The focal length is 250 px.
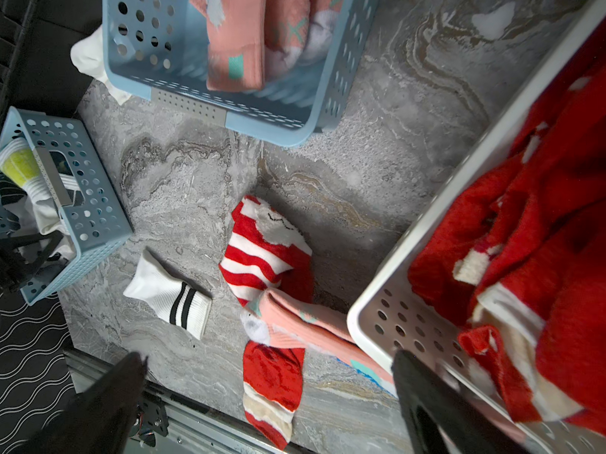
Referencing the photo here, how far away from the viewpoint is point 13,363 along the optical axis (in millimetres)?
516

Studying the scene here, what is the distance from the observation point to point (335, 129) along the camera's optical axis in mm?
229

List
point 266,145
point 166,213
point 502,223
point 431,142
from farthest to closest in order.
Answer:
1. point 166,213
2. point 266,145
3. point 431,142
4. point 502,223

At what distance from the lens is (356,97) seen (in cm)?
21.6

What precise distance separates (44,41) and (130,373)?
0.367 m

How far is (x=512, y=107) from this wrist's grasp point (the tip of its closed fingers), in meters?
0.140

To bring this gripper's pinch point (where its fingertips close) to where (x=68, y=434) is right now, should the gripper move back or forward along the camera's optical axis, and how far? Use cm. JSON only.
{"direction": "back", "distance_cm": 4.0}

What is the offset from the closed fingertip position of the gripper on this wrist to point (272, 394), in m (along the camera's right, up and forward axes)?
(-0.029, -0.148, 0.226)

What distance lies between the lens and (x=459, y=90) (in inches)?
7.56

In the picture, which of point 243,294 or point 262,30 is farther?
point 243,294

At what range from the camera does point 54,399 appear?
0.586 metres

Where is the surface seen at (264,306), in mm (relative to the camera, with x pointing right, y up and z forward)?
(-31, -58, 198)

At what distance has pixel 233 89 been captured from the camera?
19.9 centimetres

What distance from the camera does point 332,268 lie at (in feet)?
0.856

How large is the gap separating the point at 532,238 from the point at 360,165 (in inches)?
4.74

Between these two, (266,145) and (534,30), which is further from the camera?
(266,145)

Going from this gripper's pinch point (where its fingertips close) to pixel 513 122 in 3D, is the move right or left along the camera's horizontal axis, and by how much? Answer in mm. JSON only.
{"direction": "right", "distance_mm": 100}

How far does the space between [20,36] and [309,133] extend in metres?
0.324

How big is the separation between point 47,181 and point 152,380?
1.198ft

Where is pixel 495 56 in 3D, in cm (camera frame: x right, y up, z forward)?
(12.4, 10.4, 18.1)

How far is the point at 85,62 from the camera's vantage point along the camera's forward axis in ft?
0.925

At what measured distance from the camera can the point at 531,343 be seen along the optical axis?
15.4 centimetres

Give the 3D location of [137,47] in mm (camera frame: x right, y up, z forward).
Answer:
(-157, 159, 220)

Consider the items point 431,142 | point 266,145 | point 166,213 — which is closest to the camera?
point 431,142

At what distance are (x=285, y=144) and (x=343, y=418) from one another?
294mm

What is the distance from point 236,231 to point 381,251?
135 millimetres

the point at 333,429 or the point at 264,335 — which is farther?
the point at 333,429
